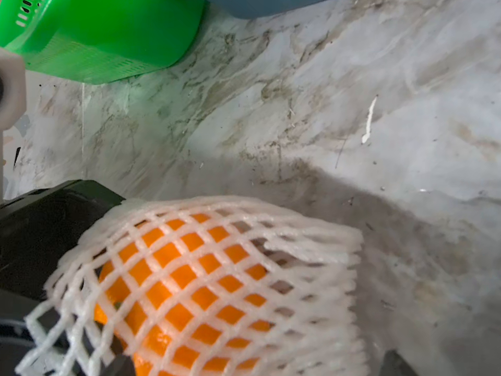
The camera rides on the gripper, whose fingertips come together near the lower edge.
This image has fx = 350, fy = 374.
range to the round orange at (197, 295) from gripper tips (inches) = 1.1
